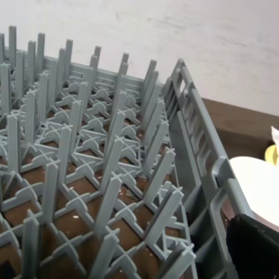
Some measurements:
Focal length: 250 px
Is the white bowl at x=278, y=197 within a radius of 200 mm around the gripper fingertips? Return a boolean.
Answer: False
